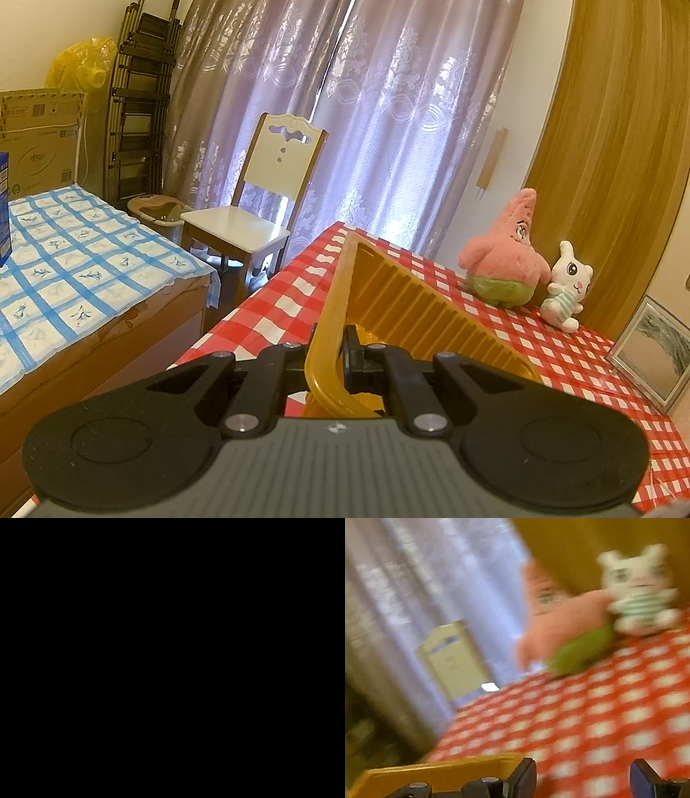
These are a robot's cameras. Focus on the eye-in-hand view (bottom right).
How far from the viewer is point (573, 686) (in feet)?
1.977

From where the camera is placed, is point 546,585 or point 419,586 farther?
point 419,586

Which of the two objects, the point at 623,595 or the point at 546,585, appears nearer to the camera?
the point at 623,595

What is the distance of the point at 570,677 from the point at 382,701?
6.303 feet

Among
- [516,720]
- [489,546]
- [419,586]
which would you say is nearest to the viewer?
[516,720]

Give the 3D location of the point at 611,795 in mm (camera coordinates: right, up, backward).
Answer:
(95, -145, -310)

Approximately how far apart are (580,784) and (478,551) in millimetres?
1426

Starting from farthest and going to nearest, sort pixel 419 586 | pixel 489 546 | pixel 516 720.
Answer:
pixel 419 586, pixel 489 546, pixel 516 720

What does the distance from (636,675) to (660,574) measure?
8.31 inches

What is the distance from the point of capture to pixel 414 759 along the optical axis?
2277mm

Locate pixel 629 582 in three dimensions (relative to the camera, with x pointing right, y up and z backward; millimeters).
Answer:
(203, 144, -567)

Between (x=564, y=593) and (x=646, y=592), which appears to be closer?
(x=646, y=592)

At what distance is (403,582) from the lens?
1.739 metres

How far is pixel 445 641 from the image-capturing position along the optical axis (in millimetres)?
1750

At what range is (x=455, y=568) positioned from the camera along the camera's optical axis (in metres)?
1.650

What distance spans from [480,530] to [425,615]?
0.560 metres

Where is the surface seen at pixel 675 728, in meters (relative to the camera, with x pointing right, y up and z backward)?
(0.180, -0.080, -0.335)

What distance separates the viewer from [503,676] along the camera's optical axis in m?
1.803

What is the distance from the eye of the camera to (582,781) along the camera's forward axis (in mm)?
357

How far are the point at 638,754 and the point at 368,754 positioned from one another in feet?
7.037

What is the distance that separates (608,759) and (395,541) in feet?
5.592

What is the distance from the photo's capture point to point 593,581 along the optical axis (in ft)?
2.179

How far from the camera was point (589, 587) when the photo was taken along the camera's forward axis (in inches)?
26.47
